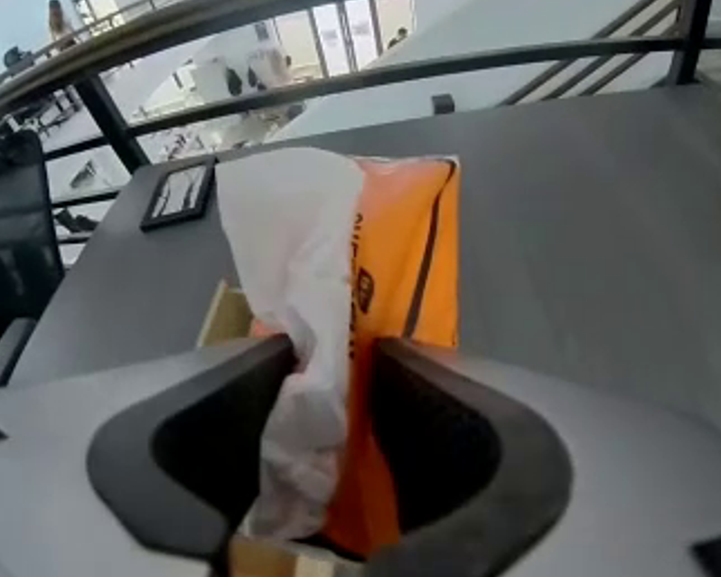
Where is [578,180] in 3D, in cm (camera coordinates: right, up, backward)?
(28.6, 12.3, -38.3)

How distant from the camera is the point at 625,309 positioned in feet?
0.96

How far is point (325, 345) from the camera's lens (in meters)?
0.11

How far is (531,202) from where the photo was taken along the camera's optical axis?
38.1 centimetres

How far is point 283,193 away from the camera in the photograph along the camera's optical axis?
104mm

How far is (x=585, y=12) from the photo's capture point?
4.992ft

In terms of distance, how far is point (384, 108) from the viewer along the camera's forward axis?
205.0 centimetres

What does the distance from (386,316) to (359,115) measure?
2.28 metres

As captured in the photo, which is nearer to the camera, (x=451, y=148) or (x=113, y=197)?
(x=451, y=148)

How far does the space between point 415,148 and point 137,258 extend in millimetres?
451

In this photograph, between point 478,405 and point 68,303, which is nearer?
point 478,405

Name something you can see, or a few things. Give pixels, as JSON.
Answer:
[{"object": "white sheet", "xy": [301, 260]}]

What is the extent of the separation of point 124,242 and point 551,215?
0.61m

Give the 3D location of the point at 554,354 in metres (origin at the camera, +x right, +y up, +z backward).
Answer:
(0.170, -0.066, -0.292)

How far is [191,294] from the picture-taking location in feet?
1.31

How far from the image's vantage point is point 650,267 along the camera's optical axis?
0.30m

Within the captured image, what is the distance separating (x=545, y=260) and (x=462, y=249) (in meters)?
0.09

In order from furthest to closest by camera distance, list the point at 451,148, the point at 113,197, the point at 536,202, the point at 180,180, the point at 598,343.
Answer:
the point at 113,197 > the point at 180,180 > the point at 451,148 > the point at 536,202 > the point at 598,343
